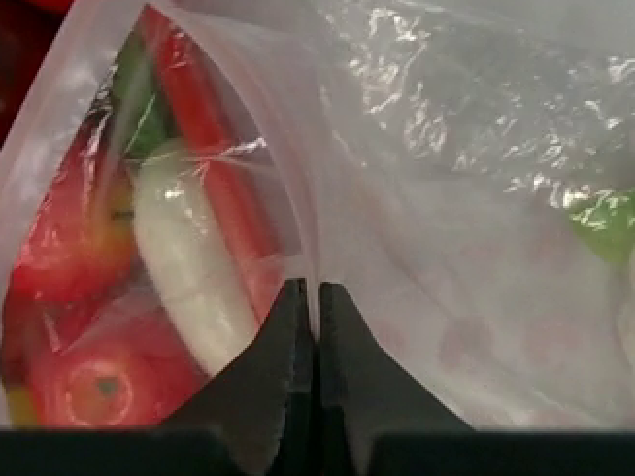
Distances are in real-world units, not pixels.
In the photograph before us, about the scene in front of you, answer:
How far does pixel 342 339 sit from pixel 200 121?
0.23 meters

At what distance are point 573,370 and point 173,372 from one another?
0.569 feet

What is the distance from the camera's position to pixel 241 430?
8.0cm

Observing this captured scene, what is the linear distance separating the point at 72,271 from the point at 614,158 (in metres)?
0.24

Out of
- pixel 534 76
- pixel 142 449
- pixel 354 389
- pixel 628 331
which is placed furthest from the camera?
pixel 534 76

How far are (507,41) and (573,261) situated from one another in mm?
104

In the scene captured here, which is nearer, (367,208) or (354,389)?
(354,389)

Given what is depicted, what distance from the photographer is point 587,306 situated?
0.33m

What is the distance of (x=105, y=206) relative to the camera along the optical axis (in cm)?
34.1

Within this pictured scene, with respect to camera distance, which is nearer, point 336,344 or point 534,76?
point 336,344

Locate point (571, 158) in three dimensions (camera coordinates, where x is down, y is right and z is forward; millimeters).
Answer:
(-35, 113, 334)

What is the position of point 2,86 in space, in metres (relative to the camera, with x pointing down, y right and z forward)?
(-0.069, -0.143, 0.343)

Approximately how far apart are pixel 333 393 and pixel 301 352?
0.02m

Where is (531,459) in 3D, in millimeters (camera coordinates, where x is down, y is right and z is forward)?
(10, 9, 34)

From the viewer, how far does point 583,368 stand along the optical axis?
0.33m

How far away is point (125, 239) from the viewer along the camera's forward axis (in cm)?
34.5

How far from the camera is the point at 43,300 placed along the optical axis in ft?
1.12

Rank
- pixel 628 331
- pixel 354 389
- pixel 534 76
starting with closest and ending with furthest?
pixel 354 389
pixel 628 331
pixel 534 76

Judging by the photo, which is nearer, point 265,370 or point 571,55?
point 265,370

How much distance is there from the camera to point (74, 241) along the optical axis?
1.103ft

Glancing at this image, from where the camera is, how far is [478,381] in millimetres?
333

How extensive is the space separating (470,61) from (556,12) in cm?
4.4

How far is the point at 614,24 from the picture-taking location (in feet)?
1.09
